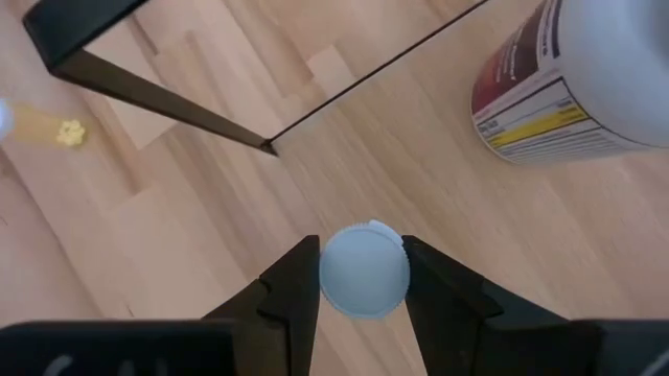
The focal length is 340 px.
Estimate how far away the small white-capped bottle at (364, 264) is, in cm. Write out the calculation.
Real span ≈ 2.7 cm
Endpoints: (364, 222), (364, 318)
Span in pixels = 318 - 222 = 96 px
Distance = focal length · real span / span in pixels = 340 · 2.7 / 96 = 9.6 cm
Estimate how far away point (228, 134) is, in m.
0.136
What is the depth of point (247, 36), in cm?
24.0
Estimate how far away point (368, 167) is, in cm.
18.8
